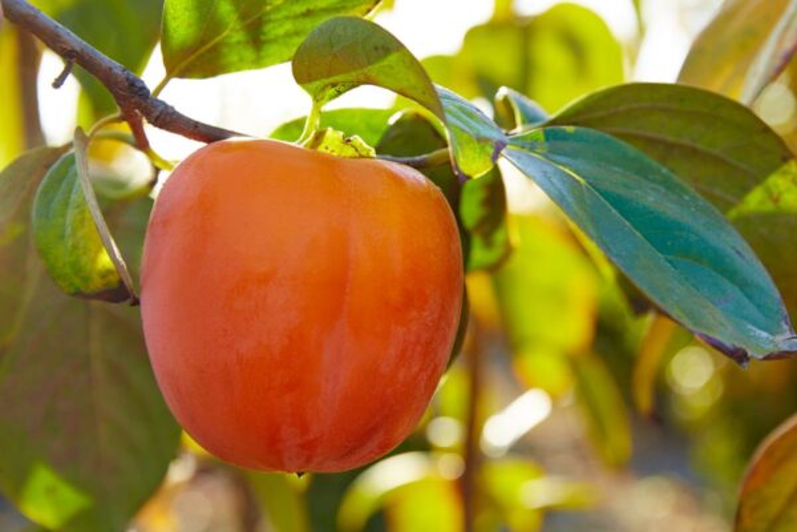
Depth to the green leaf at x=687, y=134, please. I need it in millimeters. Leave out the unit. 511
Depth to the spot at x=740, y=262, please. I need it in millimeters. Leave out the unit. 423
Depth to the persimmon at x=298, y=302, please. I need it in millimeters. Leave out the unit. 401
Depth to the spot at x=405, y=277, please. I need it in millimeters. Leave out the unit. 410
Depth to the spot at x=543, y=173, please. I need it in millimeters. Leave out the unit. 420
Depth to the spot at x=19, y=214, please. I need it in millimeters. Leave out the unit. 511
